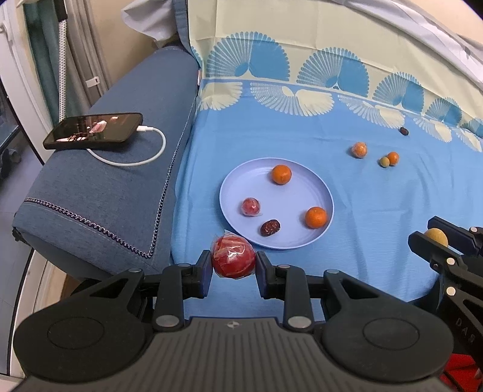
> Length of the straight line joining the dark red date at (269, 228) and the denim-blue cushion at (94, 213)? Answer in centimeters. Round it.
Approx. 25 centimeters
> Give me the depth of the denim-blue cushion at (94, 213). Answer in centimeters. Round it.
Approx. 22 centimeters
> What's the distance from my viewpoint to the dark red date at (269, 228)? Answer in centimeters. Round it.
Approx. 35 centimeters
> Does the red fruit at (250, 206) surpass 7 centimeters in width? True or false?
False
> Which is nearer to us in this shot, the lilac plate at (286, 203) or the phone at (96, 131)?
The phone
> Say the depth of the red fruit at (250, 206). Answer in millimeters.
Approx. 364 millimeters
